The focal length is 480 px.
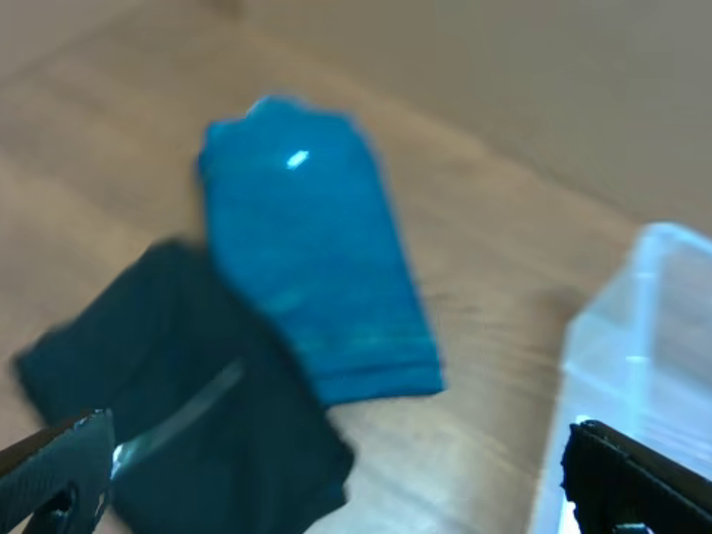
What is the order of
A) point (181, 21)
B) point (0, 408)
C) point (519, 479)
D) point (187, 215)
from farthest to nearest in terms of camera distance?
point (181, 21) > point (187, 215) > point (519, 479) > point (0, 408)

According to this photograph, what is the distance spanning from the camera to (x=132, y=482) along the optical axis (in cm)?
30.1

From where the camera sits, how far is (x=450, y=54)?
0.580m

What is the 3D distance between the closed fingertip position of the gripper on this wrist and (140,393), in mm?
279

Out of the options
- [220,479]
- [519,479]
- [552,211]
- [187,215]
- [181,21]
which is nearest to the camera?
[220,479]

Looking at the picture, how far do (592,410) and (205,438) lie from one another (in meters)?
0.290

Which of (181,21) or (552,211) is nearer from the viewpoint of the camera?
(552,211)

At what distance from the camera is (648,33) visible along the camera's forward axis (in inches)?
19.03

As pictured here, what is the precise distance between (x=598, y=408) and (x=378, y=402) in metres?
0.170

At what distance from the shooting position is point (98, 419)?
9.0 centimetres

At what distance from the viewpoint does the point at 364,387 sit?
389 mm

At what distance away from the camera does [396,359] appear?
1.295ft

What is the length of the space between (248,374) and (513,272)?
12.58 inches

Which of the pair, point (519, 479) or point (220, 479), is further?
point (519, 479)

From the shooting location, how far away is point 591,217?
1.978ft

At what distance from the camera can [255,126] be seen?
46.8cm

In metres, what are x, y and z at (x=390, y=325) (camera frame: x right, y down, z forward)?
(0.029, 0.049, 0.404)

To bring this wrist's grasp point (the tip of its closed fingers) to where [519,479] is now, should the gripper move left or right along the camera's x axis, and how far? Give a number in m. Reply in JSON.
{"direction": "right", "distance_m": 0.139}

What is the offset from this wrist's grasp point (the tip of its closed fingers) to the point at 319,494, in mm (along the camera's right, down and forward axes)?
(-20, 113, 215)

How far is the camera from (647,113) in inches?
21.02

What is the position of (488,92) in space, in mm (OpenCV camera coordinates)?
(162, -214, 594)

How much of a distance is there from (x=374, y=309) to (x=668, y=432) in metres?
0.304

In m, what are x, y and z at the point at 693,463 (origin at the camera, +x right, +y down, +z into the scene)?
(0.307, 0.179, 0.442)

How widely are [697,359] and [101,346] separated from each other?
52.9 centimetres

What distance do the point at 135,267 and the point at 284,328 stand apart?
127 millimetres

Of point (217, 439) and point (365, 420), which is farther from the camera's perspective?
point (365, 420)

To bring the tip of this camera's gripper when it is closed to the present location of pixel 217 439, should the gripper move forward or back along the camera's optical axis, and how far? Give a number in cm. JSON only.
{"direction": "forward", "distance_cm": 21.9}
